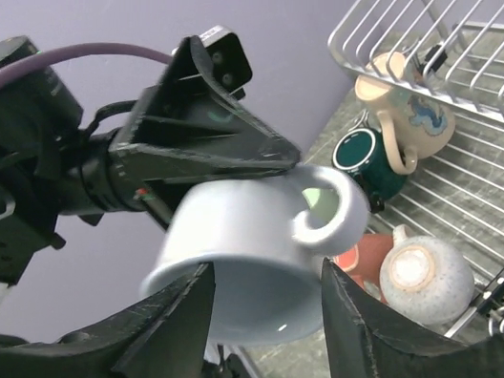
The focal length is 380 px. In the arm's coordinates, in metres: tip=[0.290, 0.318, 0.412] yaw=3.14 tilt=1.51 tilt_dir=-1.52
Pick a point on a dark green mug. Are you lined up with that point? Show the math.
Dark green mug: at (360, 155)
Spot straight below the gripper: (265, 270)
Offset right in the picture: about -0.073 m, ignoring height (the point only appears right of the landing spot because of the viewpoint)
Offset up in the picture: about 0.314 m
Picture right, in the arm's axes = (cos(yaw), sin(yaw)) = (cos(3.14), sin(3.14)) = (-1.000, 0.002)
Picture up, in the arm's axes = (-sin(yaw), cos(yaw)) = (-0.002, -1.000)
Move = offset right * picture right + offset up * picture up = -0.073 * (-1.000, 0.002) + 0.314 * (-0.002, -1.000) = (0.072, -0.314) m
Goal = tip + move = (0.290, 0.318) + (0.072, -0.314) = (0.362, 0.004) m
Distance to move = sqrt(0.072^2 + (-0.314)^2) = 0.322 m
Lined up (within 0.02 m)? 0.322 >= 0.02, so no
